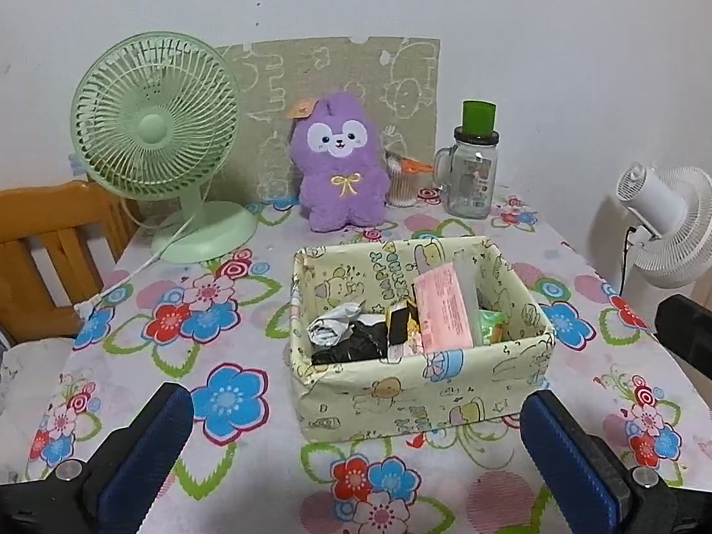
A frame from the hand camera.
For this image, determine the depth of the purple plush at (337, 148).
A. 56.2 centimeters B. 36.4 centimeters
A. 56.2 centimeters
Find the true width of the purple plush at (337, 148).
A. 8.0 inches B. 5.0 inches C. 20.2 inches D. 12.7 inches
B. 5.0 inches
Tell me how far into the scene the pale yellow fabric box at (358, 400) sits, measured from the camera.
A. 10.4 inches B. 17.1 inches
A. 10.4 inches
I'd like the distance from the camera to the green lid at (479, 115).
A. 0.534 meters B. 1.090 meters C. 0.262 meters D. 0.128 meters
A. 0.534 meters
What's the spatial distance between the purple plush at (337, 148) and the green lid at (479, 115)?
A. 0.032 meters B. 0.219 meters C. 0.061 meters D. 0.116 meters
B. 0.219 meters
